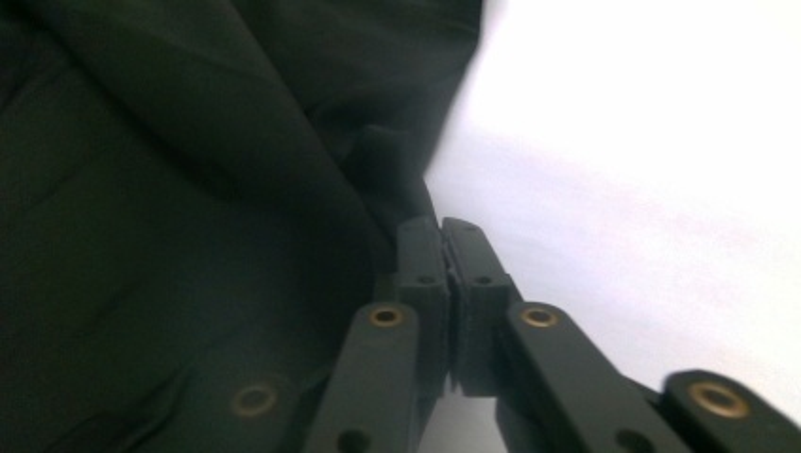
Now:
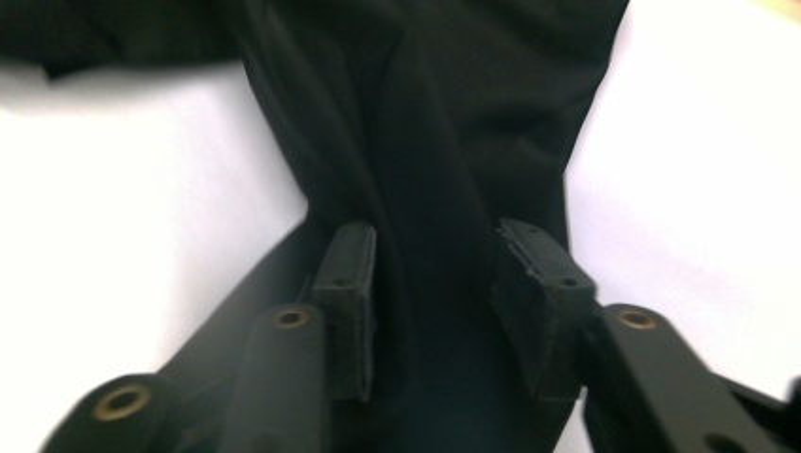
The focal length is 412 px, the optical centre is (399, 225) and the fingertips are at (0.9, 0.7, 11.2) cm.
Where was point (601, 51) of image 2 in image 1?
[469, 28]
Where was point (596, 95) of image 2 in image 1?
[470, 63]
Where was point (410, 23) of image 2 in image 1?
[265, 30]
